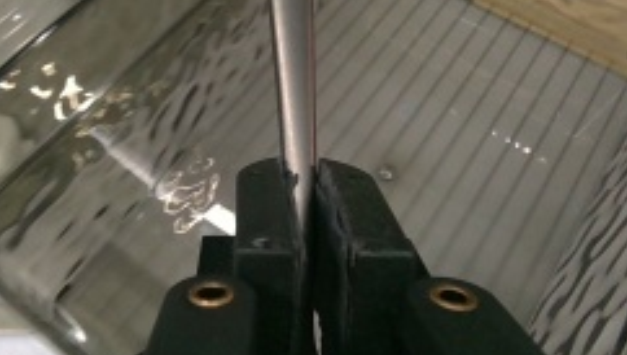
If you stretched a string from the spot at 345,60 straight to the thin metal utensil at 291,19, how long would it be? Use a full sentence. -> A straight line from the spot at 345,60 to the thin metal utensil at 291,19 would be 184 mm long.
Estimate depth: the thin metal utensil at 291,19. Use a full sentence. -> From the lens, the thin metal utensil at 291,19 is about 88 mm away.
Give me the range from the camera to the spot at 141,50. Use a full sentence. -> The range from the camera to the spot at 141,50 is 220 mm.
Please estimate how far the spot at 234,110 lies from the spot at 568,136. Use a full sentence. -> In the real scene, the spot at 234,110 and the spot at 568,136 are separated by 147 mm, point to point.
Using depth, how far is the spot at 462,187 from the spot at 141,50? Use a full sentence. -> The segment joining the spot at 462,187 and the spot at 141,50 has a length of 144 mm.
